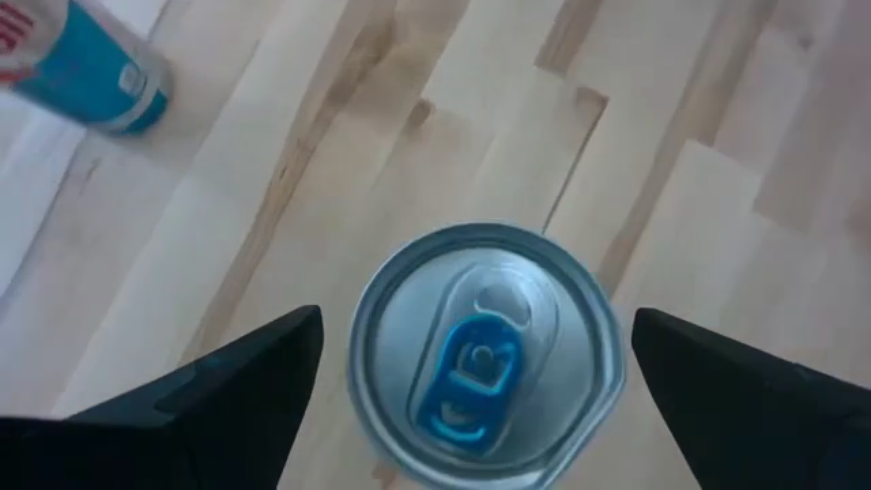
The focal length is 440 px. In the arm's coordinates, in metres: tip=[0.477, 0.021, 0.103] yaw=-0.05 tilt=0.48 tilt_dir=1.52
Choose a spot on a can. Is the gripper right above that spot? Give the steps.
Can: at (79, 66)
Spot straight below the gripper: (461, 318)
Offset right in the image ~ -0.154 m
Offset up in the image ~ 0.099 m
Image right, in the arm's axes = (cos(yaw), sin(yaw)) = (cos(-0.05), sin(-0.05)) = (0.999, -0.050)
Image up, in the arm's axes = (-sin(yaw), cos(yaw)) = (0.050, 0.999)
Move = offset right * image right + offset up * image up = -0.154 * (0.999, -0.050) + 0.099 * (0.050, 0.999) = (-0.149, 0.107) m
New position = tip + move = (0.477, 0.021) + (-0.149, 0.107) = (0.328, 0.128) m
Length of the move = sqrt((-0.149)**2 + 0.107**2) = 0.183 m
Lined up (within 0.02 m)? 0.183 >= 0.02, so no
